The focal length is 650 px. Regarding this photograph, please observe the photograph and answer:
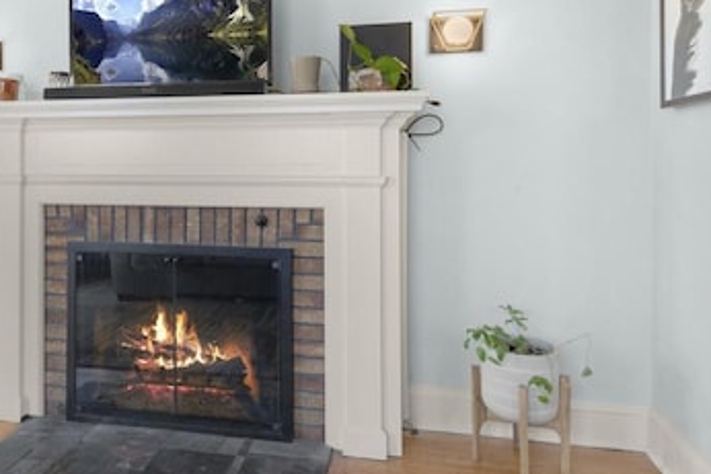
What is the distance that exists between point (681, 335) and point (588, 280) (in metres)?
0.38

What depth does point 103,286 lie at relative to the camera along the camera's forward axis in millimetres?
2636

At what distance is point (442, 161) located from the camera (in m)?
2.70

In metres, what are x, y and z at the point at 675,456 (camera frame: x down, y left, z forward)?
(0.74, -1.06, 2.45)

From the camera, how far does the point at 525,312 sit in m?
2.73

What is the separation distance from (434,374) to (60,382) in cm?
158

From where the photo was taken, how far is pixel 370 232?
2.47m

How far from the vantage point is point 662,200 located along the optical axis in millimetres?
2556

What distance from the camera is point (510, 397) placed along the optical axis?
8.11ft

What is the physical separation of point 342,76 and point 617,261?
4.22ft

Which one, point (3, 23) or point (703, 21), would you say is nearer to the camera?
point (703, 21)

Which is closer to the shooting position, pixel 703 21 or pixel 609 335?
pixel 703 21

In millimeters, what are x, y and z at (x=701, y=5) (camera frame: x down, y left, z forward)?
(-715, -1039, 2096)

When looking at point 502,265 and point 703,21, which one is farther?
point 502,265

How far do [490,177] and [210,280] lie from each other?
1193mm

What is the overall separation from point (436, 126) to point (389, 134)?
308 millimetres

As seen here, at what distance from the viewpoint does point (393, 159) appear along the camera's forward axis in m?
2.45

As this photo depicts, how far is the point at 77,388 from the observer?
2.66m

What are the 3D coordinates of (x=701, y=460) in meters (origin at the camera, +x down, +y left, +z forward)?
(0.69, -1.05, 2.25)

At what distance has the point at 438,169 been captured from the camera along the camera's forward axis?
270 cm

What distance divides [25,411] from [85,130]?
1.24m
